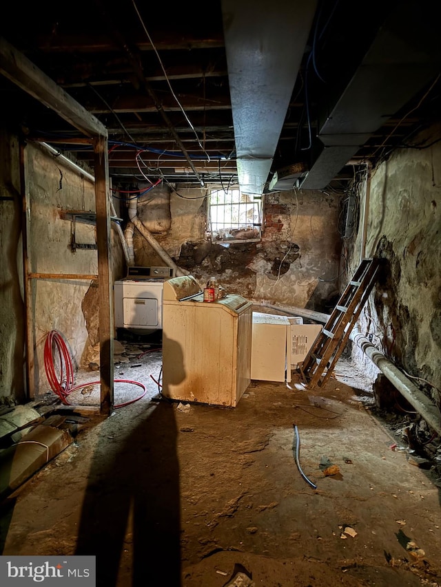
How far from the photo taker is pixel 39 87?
1849 millimetres

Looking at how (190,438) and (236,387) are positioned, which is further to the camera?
(236,387)

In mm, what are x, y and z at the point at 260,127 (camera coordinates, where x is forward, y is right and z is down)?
(2238, 294, -1233)

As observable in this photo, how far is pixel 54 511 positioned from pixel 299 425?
1.79 metres

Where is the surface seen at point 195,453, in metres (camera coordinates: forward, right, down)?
(2.11, -0.18, 1.12)

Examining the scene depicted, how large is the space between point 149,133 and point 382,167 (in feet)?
8.38

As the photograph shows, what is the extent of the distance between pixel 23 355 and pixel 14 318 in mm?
352

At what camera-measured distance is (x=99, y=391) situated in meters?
3.16

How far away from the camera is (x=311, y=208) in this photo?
16.4 ft

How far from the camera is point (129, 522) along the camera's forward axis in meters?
1.52

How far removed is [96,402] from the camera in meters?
2.91

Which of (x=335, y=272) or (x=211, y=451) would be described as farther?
(x=335, y=272)

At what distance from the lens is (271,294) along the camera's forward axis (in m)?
5.19

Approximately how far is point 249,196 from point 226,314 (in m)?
3.11

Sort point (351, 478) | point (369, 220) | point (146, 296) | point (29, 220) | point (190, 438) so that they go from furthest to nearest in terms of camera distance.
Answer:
1. point (146, 296)
2. point (369, 220)
3. point (29, 220)
4. point (190, 438)
5. point (351, 478)

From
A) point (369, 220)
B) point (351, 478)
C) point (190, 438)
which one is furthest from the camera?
point (369, 220)

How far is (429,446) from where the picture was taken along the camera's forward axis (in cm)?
214

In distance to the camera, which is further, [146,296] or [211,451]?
[146,296]

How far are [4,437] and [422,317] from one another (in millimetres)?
3258

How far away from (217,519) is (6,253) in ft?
8.21

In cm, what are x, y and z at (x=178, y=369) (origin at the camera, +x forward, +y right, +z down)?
(285, -40, 72)

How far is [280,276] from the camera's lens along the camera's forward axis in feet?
16.9

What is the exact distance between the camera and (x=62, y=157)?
321 cm
